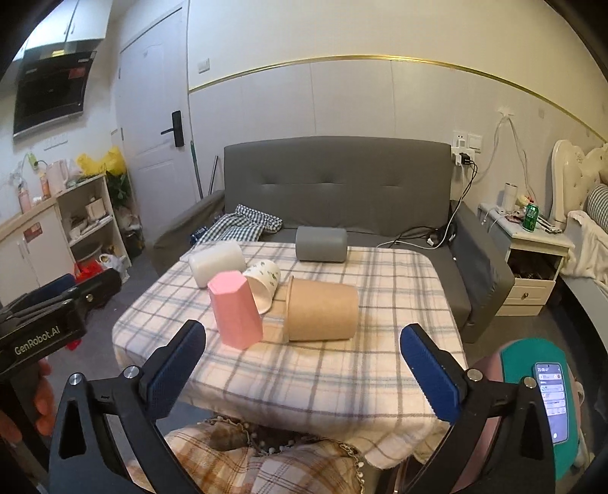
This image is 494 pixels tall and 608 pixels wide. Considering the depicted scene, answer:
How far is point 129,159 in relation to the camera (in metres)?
1.48

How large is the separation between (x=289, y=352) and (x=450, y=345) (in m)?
0.23

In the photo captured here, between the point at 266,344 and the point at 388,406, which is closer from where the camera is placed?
the point at 388,406

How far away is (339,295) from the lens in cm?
28.1

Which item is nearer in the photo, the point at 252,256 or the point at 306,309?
the point at 306,309

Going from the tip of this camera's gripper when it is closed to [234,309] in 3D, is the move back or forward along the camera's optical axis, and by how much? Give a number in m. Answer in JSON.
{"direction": "forward", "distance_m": 0.142}

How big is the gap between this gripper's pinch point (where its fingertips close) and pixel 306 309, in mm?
142

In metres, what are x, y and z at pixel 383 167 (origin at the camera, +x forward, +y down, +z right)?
(0.942, -0.392, 0.352)

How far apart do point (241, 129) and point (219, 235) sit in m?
0.63

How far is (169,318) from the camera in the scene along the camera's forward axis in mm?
352

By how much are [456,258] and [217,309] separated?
0.91m

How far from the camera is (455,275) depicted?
740mm

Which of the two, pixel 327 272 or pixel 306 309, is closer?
pixel 306 309

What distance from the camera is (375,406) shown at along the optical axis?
0.699ft

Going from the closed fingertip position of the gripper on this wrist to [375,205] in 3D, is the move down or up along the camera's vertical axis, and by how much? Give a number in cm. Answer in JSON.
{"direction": "up", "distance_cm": 26.6}

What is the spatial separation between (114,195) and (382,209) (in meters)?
1.97

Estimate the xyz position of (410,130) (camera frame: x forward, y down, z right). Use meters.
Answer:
(0.919, -0.595, 0.509)

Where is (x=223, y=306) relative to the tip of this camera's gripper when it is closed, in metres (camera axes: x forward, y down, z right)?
(0.139, 0.026, -0.100)

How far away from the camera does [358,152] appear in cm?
95.3

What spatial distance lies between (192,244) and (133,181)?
1250 millimetres

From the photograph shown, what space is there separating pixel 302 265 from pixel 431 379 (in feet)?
1.36

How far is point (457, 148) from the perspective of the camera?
2.781 ft

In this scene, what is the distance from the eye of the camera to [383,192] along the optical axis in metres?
0.98

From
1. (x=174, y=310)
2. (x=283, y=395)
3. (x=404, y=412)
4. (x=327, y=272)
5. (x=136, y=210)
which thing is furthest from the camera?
(x=136, y=210)

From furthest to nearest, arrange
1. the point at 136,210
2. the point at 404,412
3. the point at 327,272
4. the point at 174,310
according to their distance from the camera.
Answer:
the point at 136,210
the point at 327,272
the point at 174,310
the point at 404,412

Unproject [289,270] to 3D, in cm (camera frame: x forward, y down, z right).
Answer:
(47.0, 3.0, -2.9)

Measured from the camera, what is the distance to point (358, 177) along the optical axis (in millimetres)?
992
